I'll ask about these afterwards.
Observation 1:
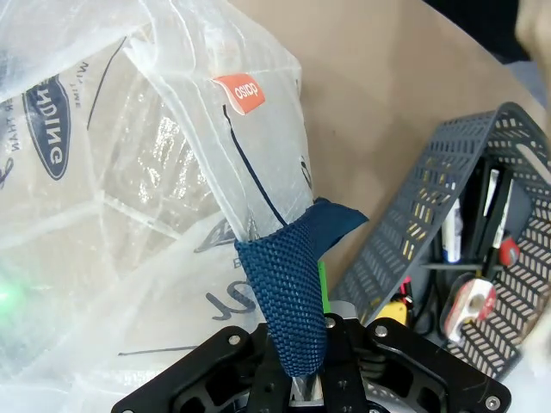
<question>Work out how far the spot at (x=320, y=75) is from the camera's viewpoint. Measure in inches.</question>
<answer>12.8 inches.</answer>
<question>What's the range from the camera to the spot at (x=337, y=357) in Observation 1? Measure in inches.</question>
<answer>3.3 inches.</answer>
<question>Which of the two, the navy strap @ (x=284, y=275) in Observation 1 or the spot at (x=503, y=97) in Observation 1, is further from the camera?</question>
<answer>The spot at (x=503, y=97) in Observation 1.</answer>
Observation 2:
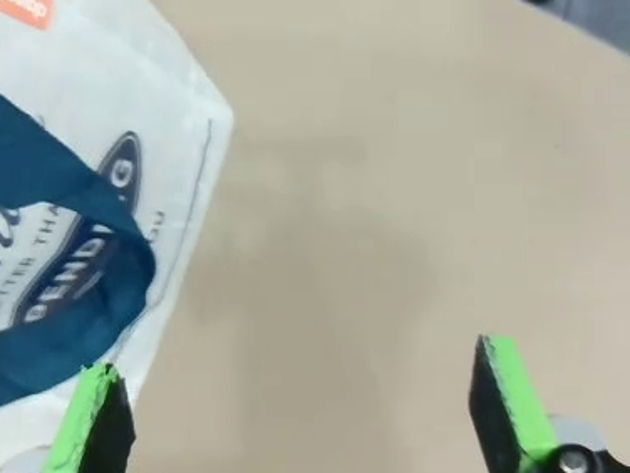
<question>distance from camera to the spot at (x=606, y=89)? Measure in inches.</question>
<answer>17.3 inches.</answer>
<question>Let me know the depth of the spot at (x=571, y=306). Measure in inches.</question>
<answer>16.9 inches.</answer>
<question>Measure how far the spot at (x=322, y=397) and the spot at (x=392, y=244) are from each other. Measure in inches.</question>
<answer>4.7 inches.</answer>
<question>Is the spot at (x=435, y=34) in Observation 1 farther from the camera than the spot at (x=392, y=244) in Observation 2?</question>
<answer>No.</answer>
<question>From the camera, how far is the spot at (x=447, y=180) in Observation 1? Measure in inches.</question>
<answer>9.3 inches.</answer>
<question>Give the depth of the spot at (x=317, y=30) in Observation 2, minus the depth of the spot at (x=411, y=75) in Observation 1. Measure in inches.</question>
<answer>5.4 inches.</answer>
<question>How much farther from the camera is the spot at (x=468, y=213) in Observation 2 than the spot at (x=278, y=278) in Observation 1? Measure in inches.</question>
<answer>13.9 inches.</answer>
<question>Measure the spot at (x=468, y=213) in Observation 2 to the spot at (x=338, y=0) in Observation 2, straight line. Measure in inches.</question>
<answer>7.4 inches.</answer>
